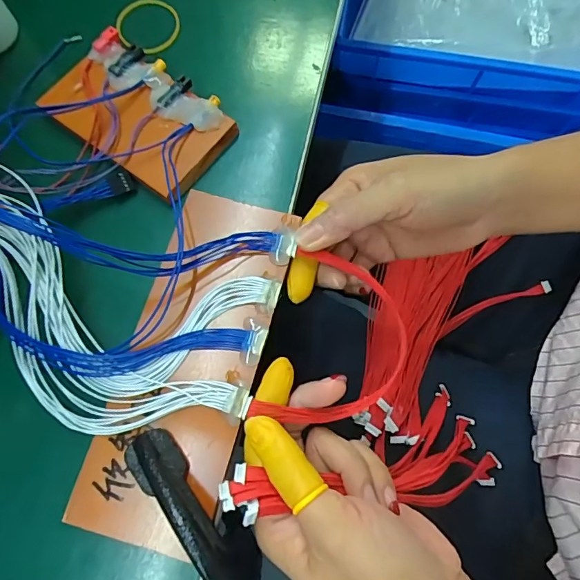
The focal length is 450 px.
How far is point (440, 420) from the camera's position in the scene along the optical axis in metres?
0.347

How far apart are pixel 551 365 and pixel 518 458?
0.074 meters

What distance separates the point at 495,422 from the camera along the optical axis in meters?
0.358

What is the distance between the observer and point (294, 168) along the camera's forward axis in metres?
0.303

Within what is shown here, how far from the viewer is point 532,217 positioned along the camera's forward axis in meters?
0.305

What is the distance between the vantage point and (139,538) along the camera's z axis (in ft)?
0.752

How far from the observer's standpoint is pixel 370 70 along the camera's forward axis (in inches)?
26.39

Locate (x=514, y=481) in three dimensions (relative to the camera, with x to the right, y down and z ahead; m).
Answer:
(0.167, 0.142, 0.336)

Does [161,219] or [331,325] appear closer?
[161,219]

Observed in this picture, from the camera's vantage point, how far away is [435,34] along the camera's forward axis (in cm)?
67.7

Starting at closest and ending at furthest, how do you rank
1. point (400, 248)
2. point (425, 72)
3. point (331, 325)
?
point (400, 248)
point (331, 325)
point (425, 72)

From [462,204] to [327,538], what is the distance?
19.5cm

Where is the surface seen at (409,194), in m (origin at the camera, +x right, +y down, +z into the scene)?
(0.067, -0.054, 0.254)

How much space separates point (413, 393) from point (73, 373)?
24.4 cm

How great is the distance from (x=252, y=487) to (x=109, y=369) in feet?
0.334

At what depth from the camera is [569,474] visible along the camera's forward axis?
262 mm

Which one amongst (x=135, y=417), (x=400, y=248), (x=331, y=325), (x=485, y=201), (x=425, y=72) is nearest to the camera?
(x=135, y=417)

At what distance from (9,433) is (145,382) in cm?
20.3

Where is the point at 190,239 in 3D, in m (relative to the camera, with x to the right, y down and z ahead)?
(-0.063, -0.032, 0.287)

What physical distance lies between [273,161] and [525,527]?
1.043 ft

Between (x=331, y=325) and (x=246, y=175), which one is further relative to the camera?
(x=331, y=325)

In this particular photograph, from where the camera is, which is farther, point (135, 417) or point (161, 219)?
point (161, 219)

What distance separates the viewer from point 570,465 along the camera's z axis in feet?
0.863
